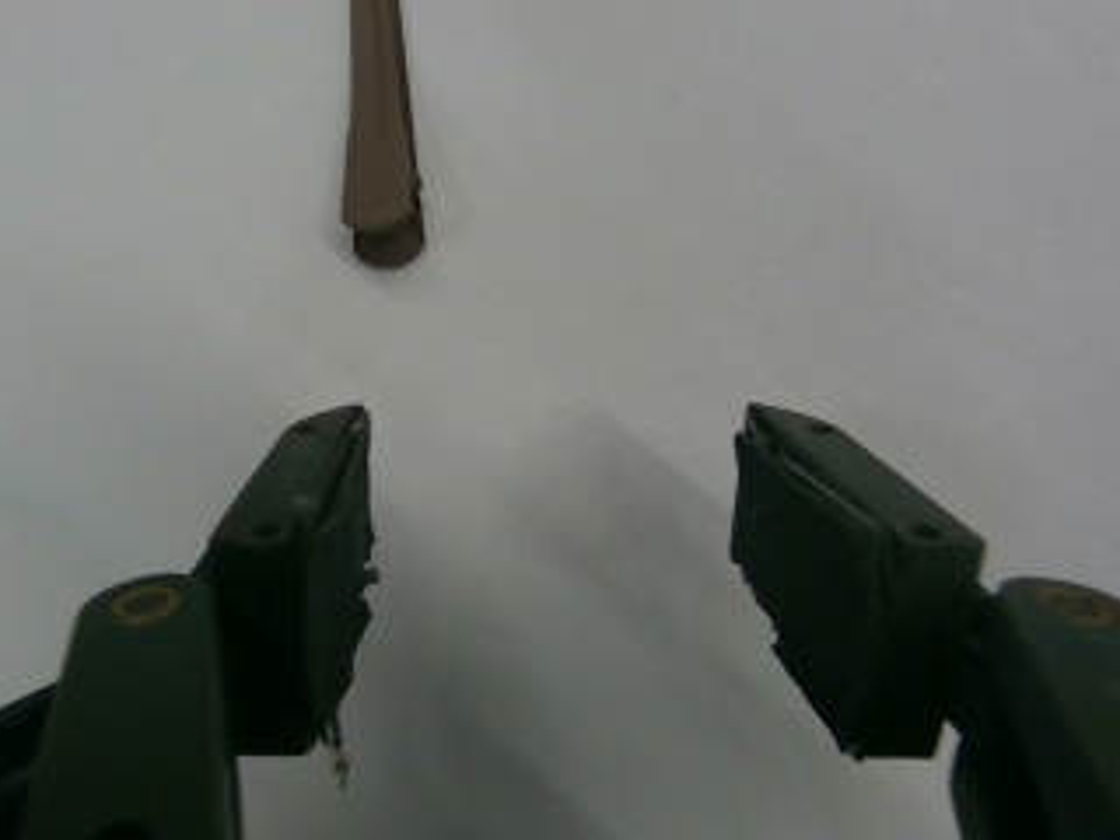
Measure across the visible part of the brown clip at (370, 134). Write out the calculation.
Physical span ≈ 1.1 cm
Endpoints: (346, 136), (409, 132)
Span in pixels = sqrt((409 - 346)^2 + (136 - 132)^2) = 63 px
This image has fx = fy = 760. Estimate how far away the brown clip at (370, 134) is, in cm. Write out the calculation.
Distance from the camera = focal length * physical span / span in pixels = 760 * 1.1 / 63 = 13.3 cm
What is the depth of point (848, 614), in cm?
7.4
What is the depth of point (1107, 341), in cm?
13.5
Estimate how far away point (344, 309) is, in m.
0.14
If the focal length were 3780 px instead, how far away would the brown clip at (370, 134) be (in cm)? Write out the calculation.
Distance from the camera = focal length * physical span / span in pixels = 3780 * 1.1 / 63 = 66.0 cm
